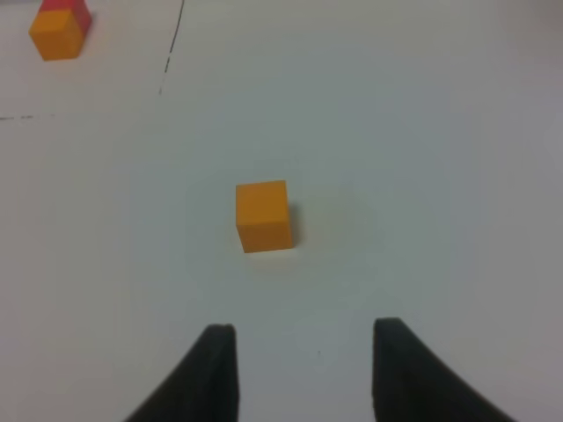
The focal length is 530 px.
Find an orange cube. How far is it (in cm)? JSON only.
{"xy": [262, 215], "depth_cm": 39.0}
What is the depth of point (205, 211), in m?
0.451
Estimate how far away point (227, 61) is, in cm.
58.2
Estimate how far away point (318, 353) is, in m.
0.361
